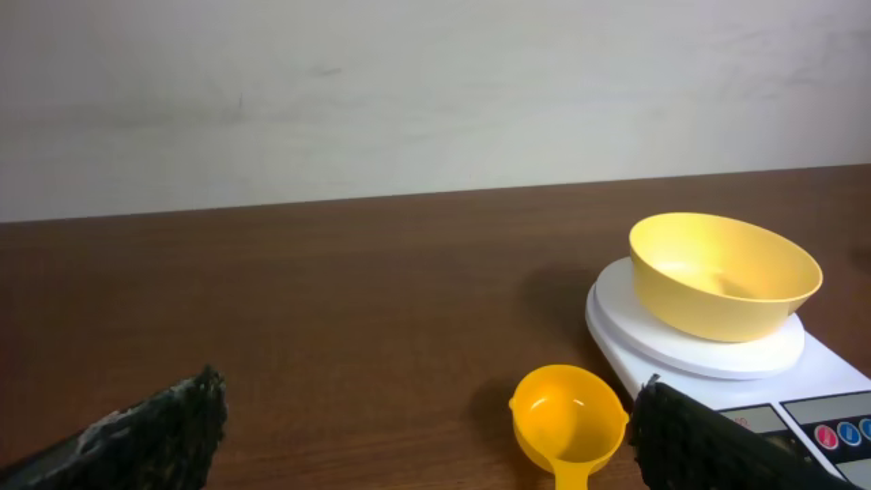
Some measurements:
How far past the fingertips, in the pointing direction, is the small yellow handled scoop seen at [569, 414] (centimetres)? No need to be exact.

roughly 12 centimetres

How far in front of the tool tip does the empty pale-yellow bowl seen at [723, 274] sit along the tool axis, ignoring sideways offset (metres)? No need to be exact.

roughly 0.24 metres

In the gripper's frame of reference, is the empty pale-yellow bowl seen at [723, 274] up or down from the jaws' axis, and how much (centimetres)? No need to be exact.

down by 11 centimetres

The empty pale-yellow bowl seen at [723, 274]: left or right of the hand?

right

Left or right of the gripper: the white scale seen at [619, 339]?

right

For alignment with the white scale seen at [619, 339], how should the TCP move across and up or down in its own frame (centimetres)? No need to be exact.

right by 13 centimetres; down by 13 centimetres

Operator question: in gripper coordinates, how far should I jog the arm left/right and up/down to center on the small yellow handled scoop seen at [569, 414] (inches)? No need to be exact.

right by 3 inches; down by 5 inches

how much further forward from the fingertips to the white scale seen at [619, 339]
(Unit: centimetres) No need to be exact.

roughly 19 centimetres

